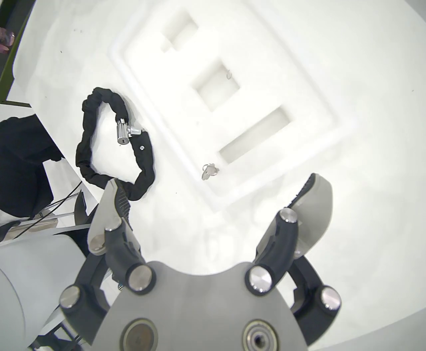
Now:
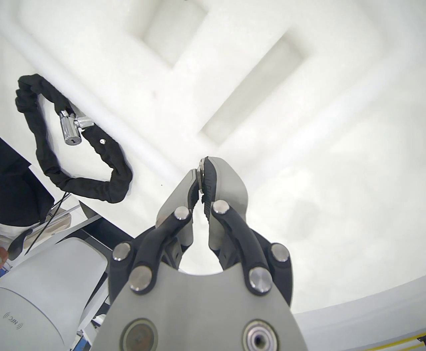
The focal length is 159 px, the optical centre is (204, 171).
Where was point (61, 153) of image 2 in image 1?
[98, 151]
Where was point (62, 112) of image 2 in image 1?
[120, 119]
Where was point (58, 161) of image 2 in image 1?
[91, 158]
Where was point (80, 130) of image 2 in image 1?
[129, 135]
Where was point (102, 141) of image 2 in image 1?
[141, 147]
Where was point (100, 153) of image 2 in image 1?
[136, 155]
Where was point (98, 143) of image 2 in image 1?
[137, 148]
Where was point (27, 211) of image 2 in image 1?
[24, 202]
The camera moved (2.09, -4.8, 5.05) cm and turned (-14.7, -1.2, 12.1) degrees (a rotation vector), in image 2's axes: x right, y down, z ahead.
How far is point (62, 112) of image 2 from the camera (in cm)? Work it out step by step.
In image 1: (120, 119)
Lens distortion: too large to triangulate
Depth by eye ≈ 19.8 cm
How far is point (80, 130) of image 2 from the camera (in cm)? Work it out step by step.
In image 1: (129, 135)
Lens distortion: small
Without the rotation = (129, 135) rotated by (14.7, 1.2, -12.1) degrees = (116, 108)
Disparity in x = 116 − 80 = 36 px
Pixels from centre = 116 − 204 = -88 px
Depth = (focal length × move right − pixels from centre × move ahead) / disparity = (159 × 2.09 − (-88) × 5.05) / 36 = (332.31 − (-444.4)) / 36 = 776.71 / 36 = 21.6 cm
